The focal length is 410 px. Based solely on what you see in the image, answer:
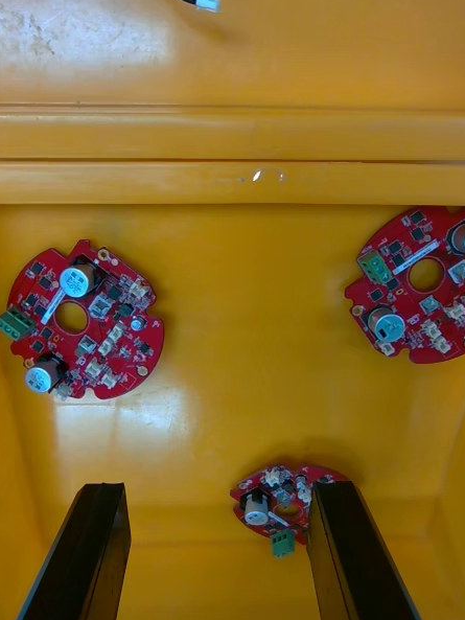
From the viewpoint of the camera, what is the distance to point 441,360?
24.3 centimetres

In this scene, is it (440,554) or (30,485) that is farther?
(440,554)

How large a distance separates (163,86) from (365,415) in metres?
0.232

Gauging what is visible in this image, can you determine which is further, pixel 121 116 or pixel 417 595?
pixel 417 595

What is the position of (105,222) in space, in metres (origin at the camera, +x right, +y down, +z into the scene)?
(-0.068, -0.047, 0.216)

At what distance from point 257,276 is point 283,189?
0.280ft

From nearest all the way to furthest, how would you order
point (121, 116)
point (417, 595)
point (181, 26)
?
point (121, 116)
point (181, 26)
point (417, 595)

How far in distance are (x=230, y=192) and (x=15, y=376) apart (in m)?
0.189

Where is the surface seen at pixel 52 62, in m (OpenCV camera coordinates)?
(-0.084, -0.116, 0.185)

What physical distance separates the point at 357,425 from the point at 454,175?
0.594 ft

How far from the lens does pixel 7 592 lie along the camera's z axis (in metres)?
0.266

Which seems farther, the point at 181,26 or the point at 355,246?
the point at 355,246

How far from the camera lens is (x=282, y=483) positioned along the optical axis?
284 mm

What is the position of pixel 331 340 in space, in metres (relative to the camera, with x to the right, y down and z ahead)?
(0.060, 0.018, 0.253)

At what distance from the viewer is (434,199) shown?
156mm

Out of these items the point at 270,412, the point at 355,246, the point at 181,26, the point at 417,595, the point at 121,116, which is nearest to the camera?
the point at 121,116

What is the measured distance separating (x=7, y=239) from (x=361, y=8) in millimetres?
209

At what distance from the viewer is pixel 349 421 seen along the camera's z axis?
28.0 centimetres

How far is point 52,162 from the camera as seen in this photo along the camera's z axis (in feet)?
0.472

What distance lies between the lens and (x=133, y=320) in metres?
0.225

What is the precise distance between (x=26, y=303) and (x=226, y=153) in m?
0.150

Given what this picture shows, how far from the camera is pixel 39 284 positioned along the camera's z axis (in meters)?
0.224

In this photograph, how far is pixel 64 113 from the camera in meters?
0.140
